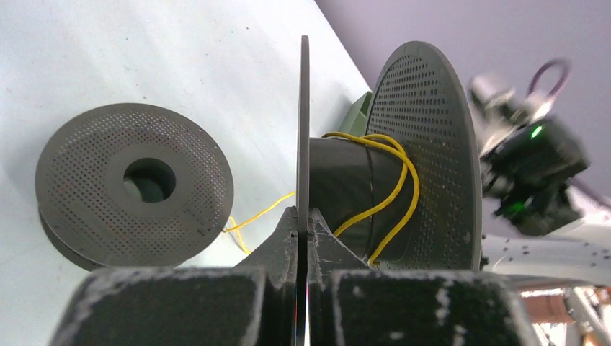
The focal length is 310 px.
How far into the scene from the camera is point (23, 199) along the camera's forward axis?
327 millimetres

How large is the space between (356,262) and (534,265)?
56.6 centimetres

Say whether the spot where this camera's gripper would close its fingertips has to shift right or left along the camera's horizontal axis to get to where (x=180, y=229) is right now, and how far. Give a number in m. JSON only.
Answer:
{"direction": "left", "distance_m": 0.141}

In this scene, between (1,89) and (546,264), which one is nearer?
(1,89)

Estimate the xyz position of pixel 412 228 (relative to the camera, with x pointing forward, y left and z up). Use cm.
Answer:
(15.9, -5.4, -2.9)

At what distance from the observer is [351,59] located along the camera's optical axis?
87.4 centimetres

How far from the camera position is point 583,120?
64.0cm

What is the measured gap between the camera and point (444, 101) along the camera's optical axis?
13.7 centimetres

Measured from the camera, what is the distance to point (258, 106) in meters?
0.580

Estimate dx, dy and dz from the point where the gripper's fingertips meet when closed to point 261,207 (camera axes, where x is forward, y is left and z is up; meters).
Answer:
(0.347, 0.073, -0.035)

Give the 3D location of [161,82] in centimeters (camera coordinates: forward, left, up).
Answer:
(48.0, 22.7, 14.1)

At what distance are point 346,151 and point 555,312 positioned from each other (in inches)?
32.03

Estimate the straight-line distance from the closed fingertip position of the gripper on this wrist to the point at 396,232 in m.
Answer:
0.053

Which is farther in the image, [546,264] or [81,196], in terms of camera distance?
[546,264]

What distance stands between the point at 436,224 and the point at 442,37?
76.0 cm

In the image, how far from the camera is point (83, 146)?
319 millimetres

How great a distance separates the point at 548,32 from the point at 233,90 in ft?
2.120

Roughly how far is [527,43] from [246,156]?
2.091ft

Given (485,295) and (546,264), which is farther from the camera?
(546,264)

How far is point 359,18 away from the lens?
34.06 inches

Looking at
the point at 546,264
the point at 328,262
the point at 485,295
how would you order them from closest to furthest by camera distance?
the point at 485,295 < the point at 328,262 < the point at 546,264

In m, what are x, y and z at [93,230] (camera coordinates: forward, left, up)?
(0.296, 0.207, -0.055)

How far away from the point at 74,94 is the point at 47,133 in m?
0.065

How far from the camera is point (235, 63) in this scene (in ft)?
1.930

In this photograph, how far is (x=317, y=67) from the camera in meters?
0.740

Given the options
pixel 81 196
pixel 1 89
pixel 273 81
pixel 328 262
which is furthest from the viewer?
pixel 273 81

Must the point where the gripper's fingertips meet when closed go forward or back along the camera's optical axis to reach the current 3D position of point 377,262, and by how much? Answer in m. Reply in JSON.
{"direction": "forward", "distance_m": 0.026}
